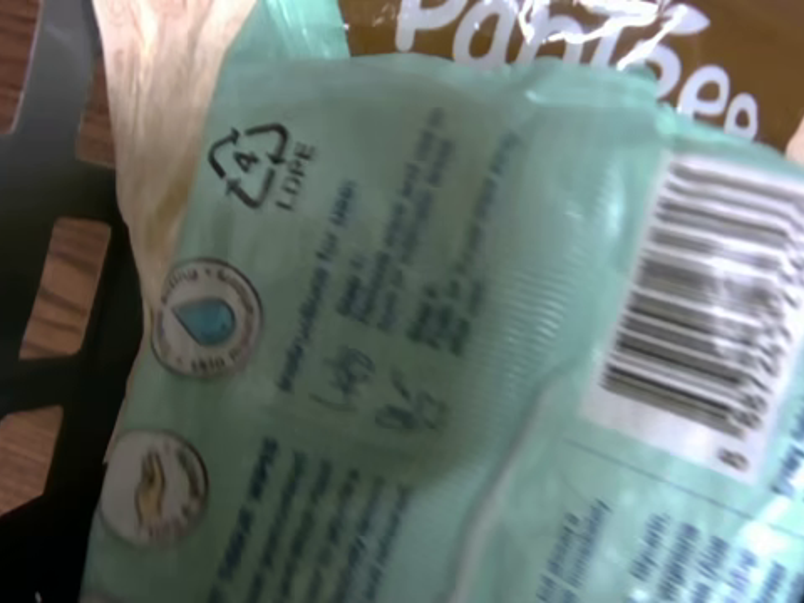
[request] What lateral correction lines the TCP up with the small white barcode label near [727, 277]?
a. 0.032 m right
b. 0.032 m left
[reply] a
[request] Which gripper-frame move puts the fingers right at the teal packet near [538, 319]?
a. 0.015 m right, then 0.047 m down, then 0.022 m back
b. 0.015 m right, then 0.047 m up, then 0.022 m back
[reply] b
